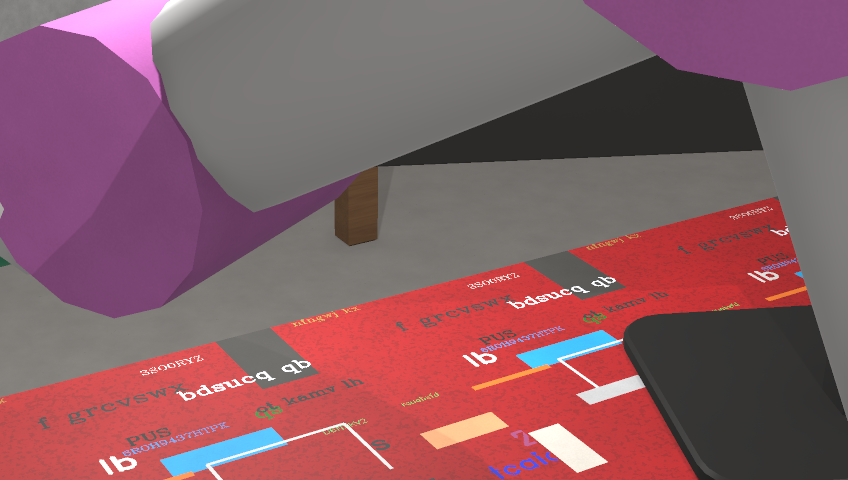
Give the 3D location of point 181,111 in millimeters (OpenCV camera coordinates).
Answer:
(-77, -41, 476)

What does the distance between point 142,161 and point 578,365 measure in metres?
0.354

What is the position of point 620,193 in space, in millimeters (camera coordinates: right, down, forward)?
(350, -83, 2686)

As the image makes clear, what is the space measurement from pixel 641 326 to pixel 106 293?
0.364m

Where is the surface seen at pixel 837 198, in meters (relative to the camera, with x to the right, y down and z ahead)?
(0.087, -0.009, 0.315)

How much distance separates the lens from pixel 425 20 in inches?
15.06

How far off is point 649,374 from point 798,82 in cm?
48.3

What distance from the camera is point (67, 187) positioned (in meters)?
0.514

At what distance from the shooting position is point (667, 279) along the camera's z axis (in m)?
0.883

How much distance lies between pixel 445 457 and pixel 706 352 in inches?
6.39

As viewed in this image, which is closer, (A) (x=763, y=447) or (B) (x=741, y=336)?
(A) (x=763, y=447)

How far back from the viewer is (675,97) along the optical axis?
0.673m

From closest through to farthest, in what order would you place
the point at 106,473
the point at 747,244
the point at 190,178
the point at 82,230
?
the point at 190,178
the point at 82,230
the point at 106,473
the point at 747,244

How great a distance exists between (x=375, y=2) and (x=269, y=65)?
0.180 ft

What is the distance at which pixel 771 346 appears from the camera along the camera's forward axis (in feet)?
2.589

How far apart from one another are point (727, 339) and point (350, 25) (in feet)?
1.462

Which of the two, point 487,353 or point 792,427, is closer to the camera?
point 792,427

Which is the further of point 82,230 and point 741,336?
point 741,336

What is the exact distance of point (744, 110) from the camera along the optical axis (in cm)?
68.1

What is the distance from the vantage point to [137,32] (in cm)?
49.5

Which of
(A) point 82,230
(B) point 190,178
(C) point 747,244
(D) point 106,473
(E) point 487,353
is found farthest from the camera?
(C) point 747,244

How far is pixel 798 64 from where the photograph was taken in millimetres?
289

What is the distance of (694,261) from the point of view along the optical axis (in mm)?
906
